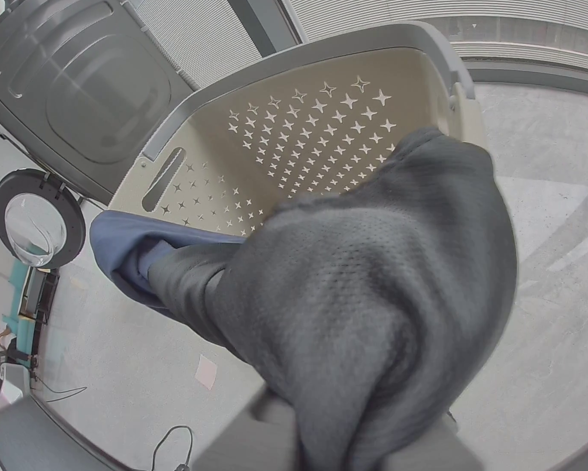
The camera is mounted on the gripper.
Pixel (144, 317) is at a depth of 0.714 m.
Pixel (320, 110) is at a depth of 0.251 m.
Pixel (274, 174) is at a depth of 0.423 m.
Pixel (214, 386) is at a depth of 0.465 m.
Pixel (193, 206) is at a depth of 0.360 m.
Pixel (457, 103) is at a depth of 0.070 m.
